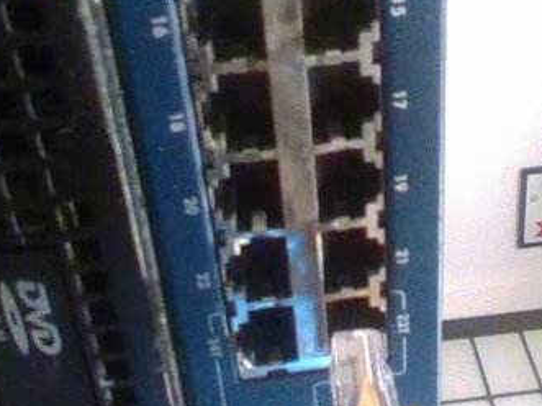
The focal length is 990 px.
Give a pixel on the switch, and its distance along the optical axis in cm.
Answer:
(411, 99), 14.3 cm

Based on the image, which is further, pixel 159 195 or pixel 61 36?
pixel 159 195

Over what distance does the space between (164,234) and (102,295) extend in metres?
0.014

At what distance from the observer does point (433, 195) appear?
0.153m

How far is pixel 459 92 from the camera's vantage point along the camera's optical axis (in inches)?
164.67

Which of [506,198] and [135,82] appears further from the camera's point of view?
[506,198]

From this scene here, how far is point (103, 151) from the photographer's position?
13.3 cm

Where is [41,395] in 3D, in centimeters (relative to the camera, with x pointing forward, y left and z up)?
(15.5, 3.4, -2.9)

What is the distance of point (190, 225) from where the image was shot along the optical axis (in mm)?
153

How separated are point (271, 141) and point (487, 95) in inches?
164.21

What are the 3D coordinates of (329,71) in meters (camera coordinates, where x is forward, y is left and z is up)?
(0.143, -0.008, 0.019)

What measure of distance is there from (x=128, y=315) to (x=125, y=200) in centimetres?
2.0

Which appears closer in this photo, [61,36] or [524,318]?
[61,36]

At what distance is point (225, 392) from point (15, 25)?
0.077 meters

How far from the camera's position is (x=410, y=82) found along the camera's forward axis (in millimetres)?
142

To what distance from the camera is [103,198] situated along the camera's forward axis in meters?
0.137

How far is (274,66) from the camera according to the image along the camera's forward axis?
5.48 inches

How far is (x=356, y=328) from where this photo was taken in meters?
0.169
